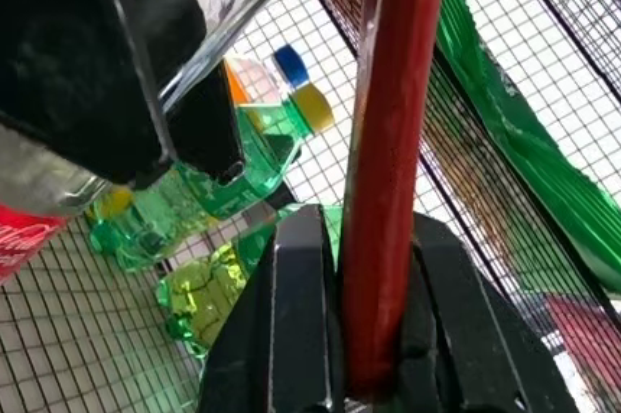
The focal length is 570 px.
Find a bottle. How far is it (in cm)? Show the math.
Pixel: (187, 202)
Edge pixels: (106, 252), (326, 100)
Span in the image = sqrt((326 - 106)^2 + (252 - 100)^2) = 267 px
Physical span ≈ 15.9 cm
Distance from the camera = focal length * physical span / span in the image = 570 * 15.9 / 267 = 33.9 cm
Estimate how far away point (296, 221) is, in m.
0.085
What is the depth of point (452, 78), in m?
0.216
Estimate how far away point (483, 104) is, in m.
0.209
